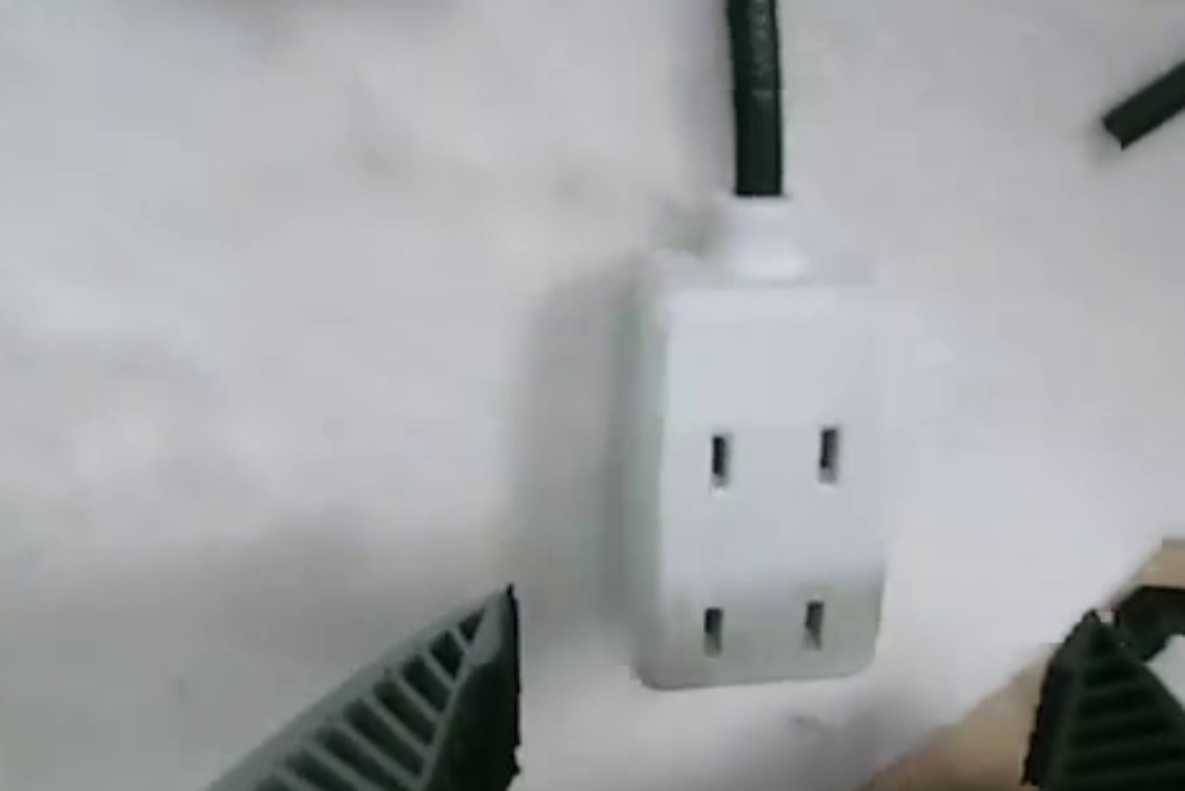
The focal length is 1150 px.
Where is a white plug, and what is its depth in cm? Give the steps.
Position in the image: (756, 533)
Edges: (741, 197), (760, 678)
Size in the image = √((760 - 741)² + (678 - 197)²) = 481 px
Real size ≈ 6.1 cm
Depth = focal length × real size / size in the image = 1150 × 6.1 / 481 = 14.6 cm
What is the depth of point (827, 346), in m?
0.133
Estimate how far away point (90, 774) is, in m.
0.164
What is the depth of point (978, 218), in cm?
14.0
